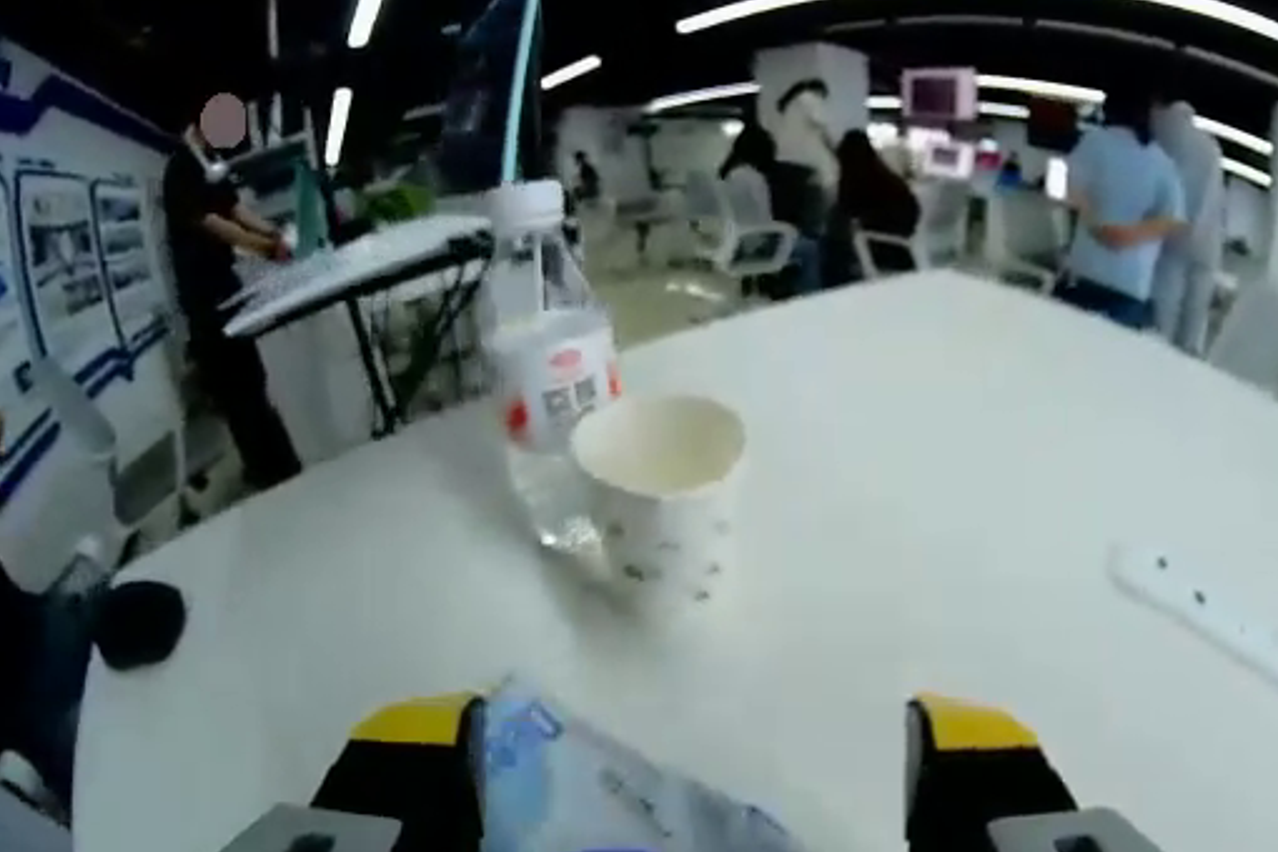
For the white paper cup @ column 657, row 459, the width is 53 millimetres.
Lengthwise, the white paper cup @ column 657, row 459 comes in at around 90 millimetres.
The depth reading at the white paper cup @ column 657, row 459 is 203 millimetres.
